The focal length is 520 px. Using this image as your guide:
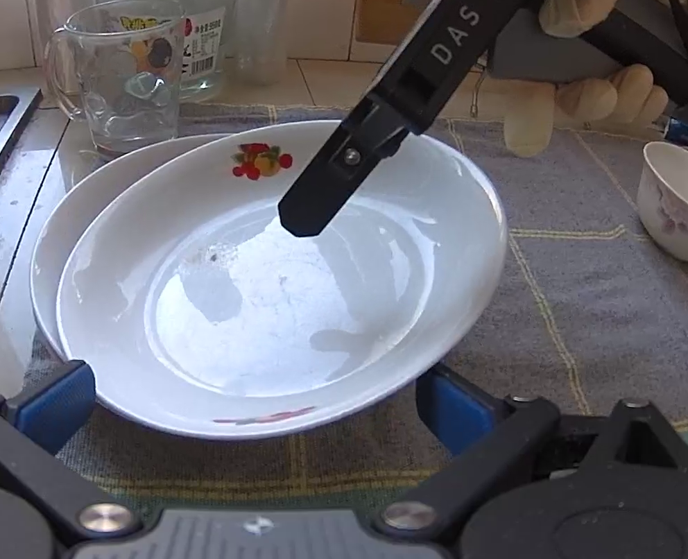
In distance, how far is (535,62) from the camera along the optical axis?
0.188 metres

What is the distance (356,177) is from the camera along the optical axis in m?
0.167

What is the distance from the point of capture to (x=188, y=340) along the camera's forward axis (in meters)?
0.163

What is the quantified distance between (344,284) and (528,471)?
11.0 cm

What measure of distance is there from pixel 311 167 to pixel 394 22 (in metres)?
0.299

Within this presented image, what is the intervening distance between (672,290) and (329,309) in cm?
28.2

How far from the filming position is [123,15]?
0.320 meters

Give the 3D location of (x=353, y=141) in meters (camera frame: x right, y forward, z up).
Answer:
(0.004, 0.159, 0.043)

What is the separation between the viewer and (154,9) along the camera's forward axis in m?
0.327

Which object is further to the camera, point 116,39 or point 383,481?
point 116,39

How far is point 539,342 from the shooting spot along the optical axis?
26.4 centimetres

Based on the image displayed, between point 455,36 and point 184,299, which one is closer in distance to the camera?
point 455,36

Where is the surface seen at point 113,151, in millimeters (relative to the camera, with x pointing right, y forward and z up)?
(-154, 317, 86)

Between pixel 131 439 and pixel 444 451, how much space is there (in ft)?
0.423

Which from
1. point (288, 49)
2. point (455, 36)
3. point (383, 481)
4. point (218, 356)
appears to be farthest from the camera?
point (288, 49)

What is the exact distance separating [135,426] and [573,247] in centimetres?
29.1

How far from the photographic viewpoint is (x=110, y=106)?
288mm

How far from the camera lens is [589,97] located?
18.3 centimetres

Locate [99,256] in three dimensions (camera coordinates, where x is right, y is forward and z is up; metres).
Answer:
(-0.088, 0.173, 0.007)

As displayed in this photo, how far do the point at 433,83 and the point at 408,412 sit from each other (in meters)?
0.138

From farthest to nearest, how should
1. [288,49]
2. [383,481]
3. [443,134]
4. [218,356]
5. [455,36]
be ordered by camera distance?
[288,49] > [443,134] > [383,481] > [218,356] > [455,36]

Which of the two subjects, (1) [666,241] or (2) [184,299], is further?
(1) [666,241]

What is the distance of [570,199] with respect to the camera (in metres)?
0.372
